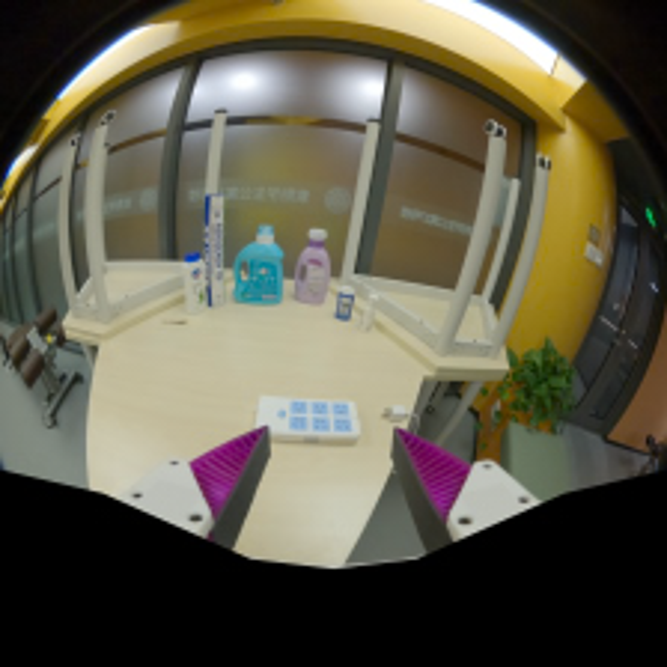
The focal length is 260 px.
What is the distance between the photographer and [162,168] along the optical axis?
2.652ft

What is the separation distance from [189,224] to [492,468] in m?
1.378

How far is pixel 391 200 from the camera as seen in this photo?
3.553ft

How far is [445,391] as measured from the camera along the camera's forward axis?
1634 millimetres

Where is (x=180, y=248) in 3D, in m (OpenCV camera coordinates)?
(-0.787, -0.430, 1.114)

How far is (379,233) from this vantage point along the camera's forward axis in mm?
1173

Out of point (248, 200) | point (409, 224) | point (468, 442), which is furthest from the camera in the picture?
point (468, 442)

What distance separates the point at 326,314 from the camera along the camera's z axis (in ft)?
3.020

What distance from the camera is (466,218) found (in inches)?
44.36

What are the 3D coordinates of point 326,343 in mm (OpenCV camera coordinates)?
(-23, 33, 766)

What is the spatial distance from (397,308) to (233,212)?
859 mm

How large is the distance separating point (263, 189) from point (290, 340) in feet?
2.455

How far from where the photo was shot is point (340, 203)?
108.6 cm

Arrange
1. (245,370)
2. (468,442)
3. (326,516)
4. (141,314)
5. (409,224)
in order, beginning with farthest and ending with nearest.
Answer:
(468,442), (409,224), (141,314), (245,370), (326,516)

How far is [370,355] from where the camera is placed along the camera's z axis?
0.748 m

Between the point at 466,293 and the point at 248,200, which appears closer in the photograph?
the point at 466,293

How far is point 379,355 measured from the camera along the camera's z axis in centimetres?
75.5

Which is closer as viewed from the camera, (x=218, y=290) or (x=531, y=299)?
(x=218, y=290)

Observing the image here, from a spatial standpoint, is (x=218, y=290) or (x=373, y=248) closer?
(x=218, y=290)

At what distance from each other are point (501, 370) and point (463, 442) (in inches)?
37.22

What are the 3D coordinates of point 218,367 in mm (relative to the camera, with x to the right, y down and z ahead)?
(-289, 88, 606)

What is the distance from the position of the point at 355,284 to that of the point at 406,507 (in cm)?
112.3

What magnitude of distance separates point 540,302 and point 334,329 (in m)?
1.201
